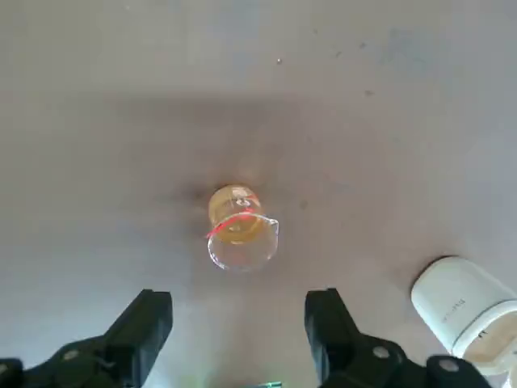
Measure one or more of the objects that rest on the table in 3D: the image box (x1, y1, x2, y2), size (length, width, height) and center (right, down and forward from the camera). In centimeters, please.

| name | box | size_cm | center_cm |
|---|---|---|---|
| clear glass beaker | [207, 185, 279, 272] | [7.8, 7.7, 9.4] | [-2.3, 3.6, 39.0] |

